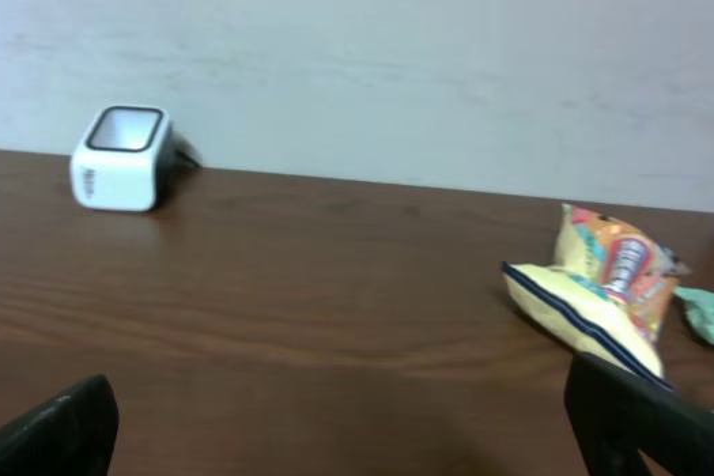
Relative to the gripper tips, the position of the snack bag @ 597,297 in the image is higher.
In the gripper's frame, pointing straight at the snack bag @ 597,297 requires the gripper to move down.
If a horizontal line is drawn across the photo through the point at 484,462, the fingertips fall above it.
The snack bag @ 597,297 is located 12.4 in from the end effector's fingertips.
